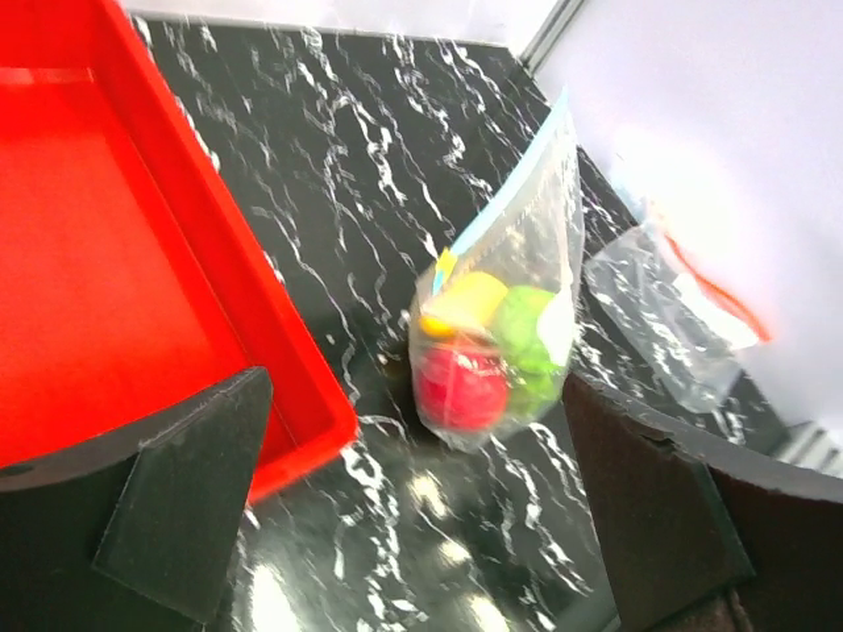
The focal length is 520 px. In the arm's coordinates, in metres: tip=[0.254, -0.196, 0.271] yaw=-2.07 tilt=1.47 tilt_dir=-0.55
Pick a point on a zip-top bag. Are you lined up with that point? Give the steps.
Zip-top bag: pixel (516, 270)
Going straight down, the gripper lands at: (260, 543)
Error right in the picture ≈ 0.123 m
Error up in the picture ≈ 0.166 m
Picture right, in the arm's axes = (cos(yaw), sin(yaw)) = (cos(-2.07), sin(-2.07)) = (-0.479, -0.878)
Picture up, in the arm's axes = (-sin(yaw), cos(yaw)) = (0.878, -0.479)
Move = error right × picture right + error up × picture up = 0.123 × (-0.479, -0.878) + 0.166 × (0.878, -0.479) = (0.087, -0.188) m
Target = tip + move = (0.254, -0.196) + (0.087, -0.188) = (0.341, -0.384) m
Distance to move = √(0.087² + (-0.188)²) = 0.207 m
Lined up (within 0.02 m)? 0.207 ≥ 0.02, so no
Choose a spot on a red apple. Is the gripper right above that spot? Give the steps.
Red apple: pixel (460, 385)
Going straight down, the gripper lands at: (260, 543)
Error right in the picture ≈ 0.116 m
Error up in the picture ≈ 0.110 m
Picture right, in the arm's axes = (cos(yaw), sin(yaw)) = (cos(-2.07), sin(-2.07)) = (-0.479, -0.878)
Picture up, in the arm's axes = (-sin(yaw), cos(yaw)) = (0.878, -0.479)
Move = error right × picture right + error up × picture up = 0.116 × (-0.479, -0.878) + 0.110 × (0.878, -0.479) = (0.041, -0.155) m
Target = tip + move = (0.254, -0.196) + (0.041, -0.155) = (0.295, -0.351) m
Distance to move = √(0.041² + (-0.155)²) = 0.160 m
Lined up (within 0.02 m)? 0.160 ≥ 0.02, so no
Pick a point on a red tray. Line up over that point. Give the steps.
Red tray: pixel (79, 263)
Going straight down, the gripper lands at: (260, 543)
Error right in the picture ≈ -0.167 m
Error up in the picture ≈ 0.180 m
Picture right, in the arm's axes = (cos(yaw), sin(yaw)) = (cos(-2.07), sin(-2.07)) = (-0.479, -0.878)
Picture up, in the arm's axes = (-sin(yaw), cos(yaw)) = (0.878, -0.479)
Move = error right × picture right + error up × picture up = -0.167 × (-0.479, -0.878) + 0.180 × (0.878, -0.479) = (0.238, 0.060) m
Target = tip + move = (0.254, -0.196) + (0.238, 0.060) = (0.492, -0.136) m
Distance to move = √(0.238² + 0.060²) = 0.245 m
Lined up before moving (within 0.02 m)? 0.245 ≥ 0.02, so no
